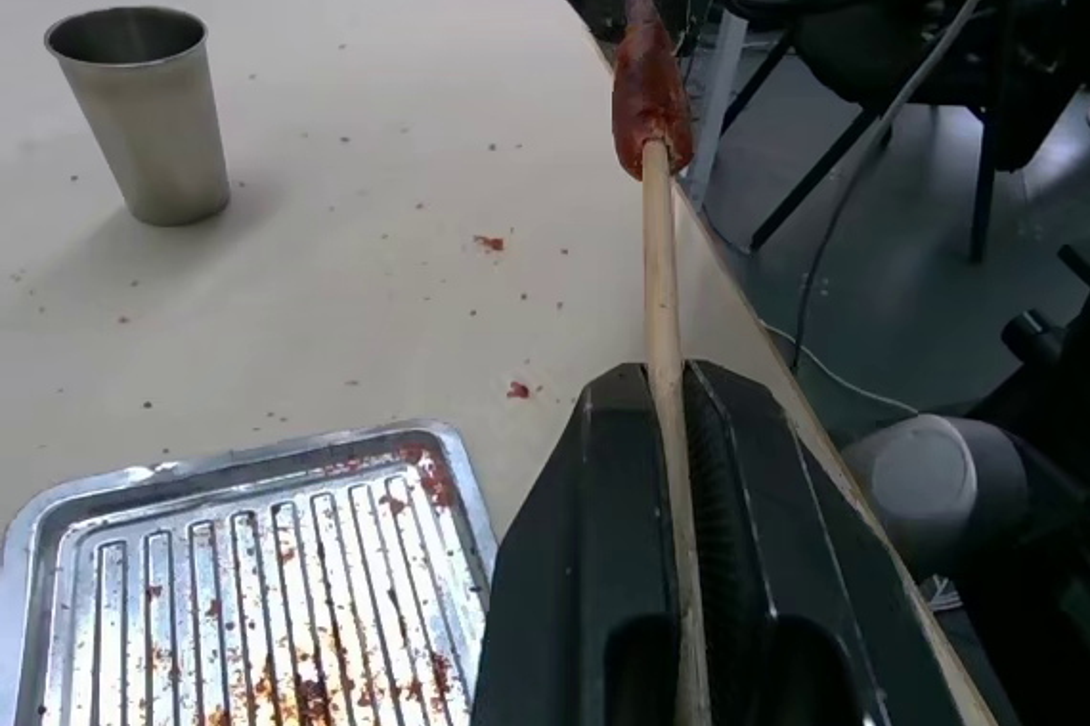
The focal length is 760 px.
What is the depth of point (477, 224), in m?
0.370
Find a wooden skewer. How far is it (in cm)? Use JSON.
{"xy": [664, 337], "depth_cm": 9.9}
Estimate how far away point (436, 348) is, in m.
0.306
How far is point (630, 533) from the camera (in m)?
0.064
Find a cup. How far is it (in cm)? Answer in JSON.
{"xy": [138, 109], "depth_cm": 31.5}
